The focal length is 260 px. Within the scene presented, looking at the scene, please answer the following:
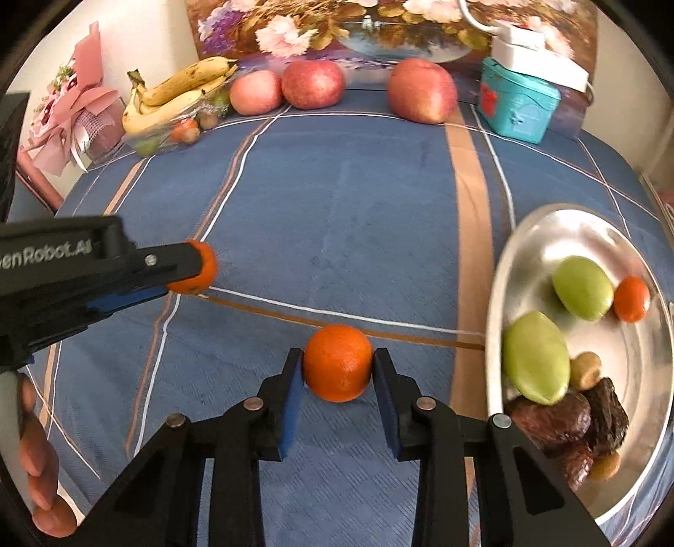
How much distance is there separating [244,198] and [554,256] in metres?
0.254

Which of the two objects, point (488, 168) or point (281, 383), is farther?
point (488, 168)

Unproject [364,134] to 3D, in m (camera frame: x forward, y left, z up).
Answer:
(0.216, -0.027, 0.149)

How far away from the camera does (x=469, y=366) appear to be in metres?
0.128

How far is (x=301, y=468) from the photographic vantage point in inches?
4.56

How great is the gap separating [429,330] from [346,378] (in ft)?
0.203

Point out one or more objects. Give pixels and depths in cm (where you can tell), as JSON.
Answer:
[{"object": "pink bouquet", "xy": [76, 113]}, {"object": "silver plate", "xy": [543, 227], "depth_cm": 12.8}, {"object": "teal box", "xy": [515, 105], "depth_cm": 16.8}]

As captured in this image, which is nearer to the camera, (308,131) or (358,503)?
(358,503)

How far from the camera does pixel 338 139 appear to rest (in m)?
0.217

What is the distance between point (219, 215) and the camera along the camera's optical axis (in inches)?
7.81

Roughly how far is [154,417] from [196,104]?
335 millimetres

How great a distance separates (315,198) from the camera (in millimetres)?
189

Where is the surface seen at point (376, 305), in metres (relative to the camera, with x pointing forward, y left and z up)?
(0.150, -0.024, -0.010)

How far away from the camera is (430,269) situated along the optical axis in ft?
0.505

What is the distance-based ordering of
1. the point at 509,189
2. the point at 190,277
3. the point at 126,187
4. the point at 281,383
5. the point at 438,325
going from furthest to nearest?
the point at 126,187 > the point at 509,189 > the point at 438,325 > the point at 190,277 > the point at 281,383

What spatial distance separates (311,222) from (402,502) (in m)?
0.188

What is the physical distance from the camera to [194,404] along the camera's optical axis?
13.6 centimetres

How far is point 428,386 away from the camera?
0.127m
